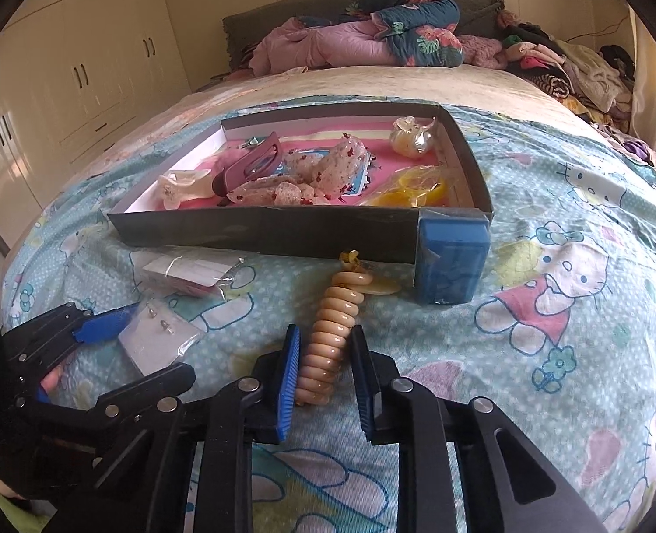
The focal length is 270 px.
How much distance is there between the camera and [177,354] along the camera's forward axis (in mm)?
120

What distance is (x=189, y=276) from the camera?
14.1cm

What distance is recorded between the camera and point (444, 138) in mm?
236

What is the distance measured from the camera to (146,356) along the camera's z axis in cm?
12.2

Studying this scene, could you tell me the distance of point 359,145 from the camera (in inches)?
6.50

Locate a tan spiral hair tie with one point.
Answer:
(331, 330)

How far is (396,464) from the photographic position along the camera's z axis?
0.08 metres

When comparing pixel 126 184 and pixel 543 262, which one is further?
pixel 126 184

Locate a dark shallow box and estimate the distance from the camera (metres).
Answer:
(283, 233), 0.150 metres

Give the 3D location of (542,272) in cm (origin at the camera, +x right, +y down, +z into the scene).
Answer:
(12.5, 0.3, 12.0)

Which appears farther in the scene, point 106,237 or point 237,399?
point 106,237

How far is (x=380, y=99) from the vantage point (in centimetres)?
40.5

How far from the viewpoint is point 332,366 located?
0.11 metres

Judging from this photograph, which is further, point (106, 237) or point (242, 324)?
point (106, 237)

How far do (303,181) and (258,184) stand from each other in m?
0.04

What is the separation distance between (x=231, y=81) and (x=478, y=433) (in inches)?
77.20

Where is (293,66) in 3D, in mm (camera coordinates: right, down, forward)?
(-166, -996, 1059)

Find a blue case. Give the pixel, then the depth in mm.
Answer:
(452,260), 104 mm

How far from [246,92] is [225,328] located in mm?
868

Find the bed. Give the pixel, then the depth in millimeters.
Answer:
[546, 225], 147 millimeters

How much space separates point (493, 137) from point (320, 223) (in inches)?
11.20
